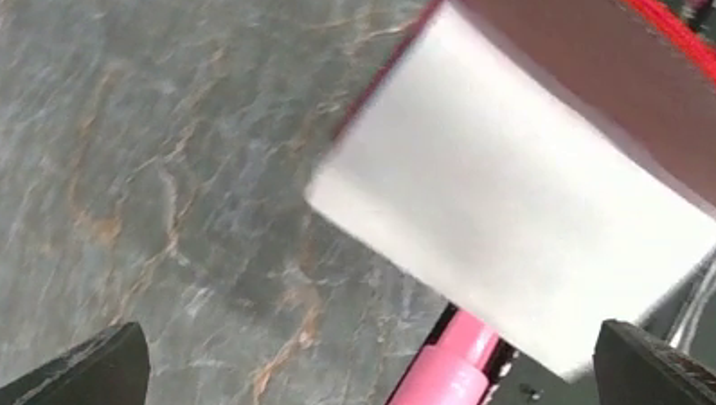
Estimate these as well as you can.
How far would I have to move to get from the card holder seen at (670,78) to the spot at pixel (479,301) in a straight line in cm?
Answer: 10.2cm
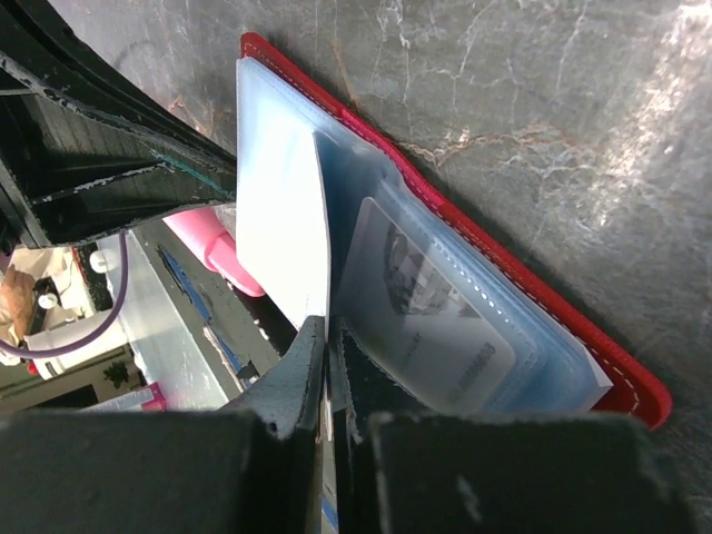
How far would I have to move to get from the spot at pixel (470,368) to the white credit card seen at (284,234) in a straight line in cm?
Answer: 8.5cm
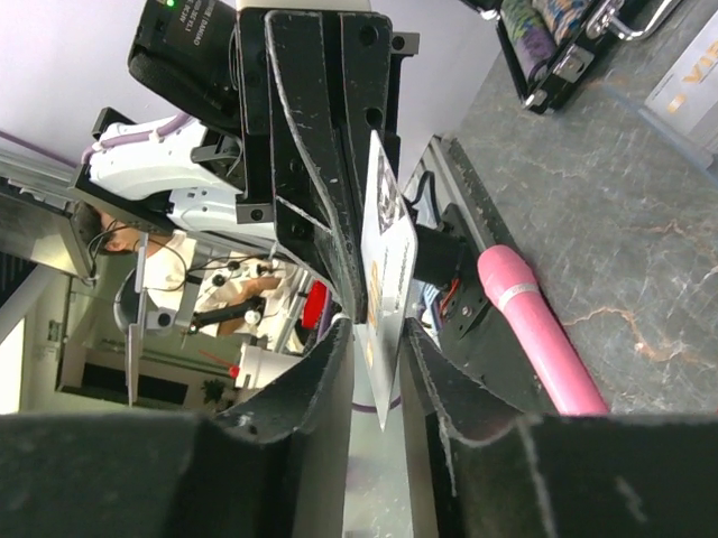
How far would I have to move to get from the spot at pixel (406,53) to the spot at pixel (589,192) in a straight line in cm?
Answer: 24.4cm
